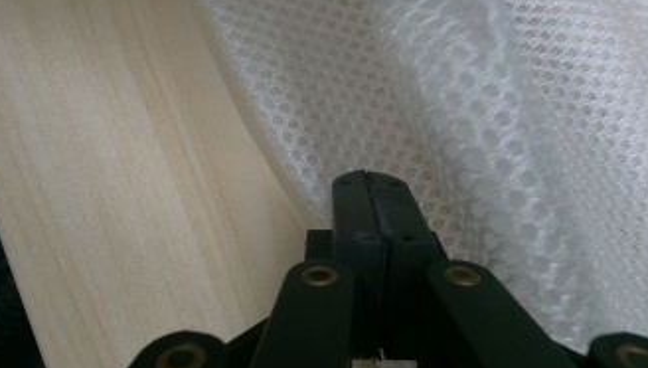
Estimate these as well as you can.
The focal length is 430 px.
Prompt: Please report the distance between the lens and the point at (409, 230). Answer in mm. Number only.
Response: 67

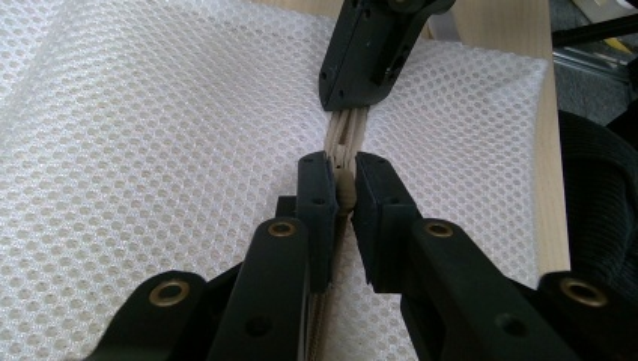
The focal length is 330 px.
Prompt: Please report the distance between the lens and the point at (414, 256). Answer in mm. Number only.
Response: 68

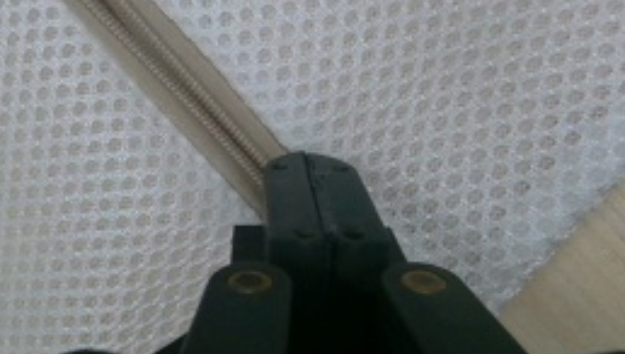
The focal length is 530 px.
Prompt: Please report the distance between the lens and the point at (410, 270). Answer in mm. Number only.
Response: 74

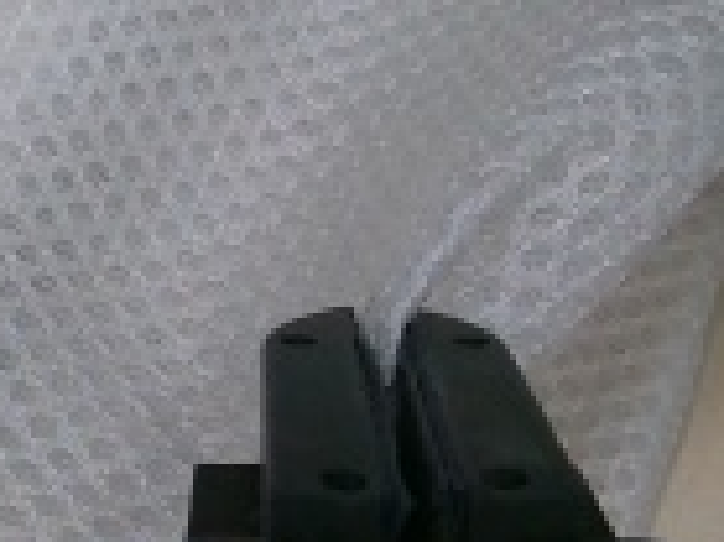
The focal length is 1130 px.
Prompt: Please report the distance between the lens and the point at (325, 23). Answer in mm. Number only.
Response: 131

